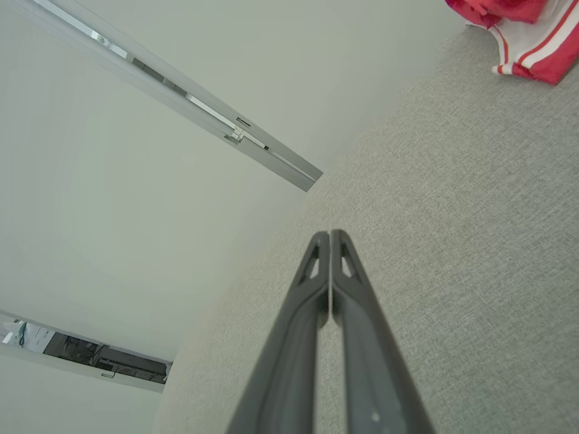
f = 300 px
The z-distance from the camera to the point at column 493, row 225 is 0.168 meters.
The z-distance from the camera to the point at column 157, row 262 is 0.983 meters.
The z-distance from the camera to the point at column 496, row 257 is 0.158 meters.
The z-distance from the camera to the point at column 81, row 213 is 0.879 meters.
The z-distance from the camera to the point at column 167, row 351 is 1.252 meters.
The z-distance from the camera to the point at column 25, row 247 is 0.942 meters.
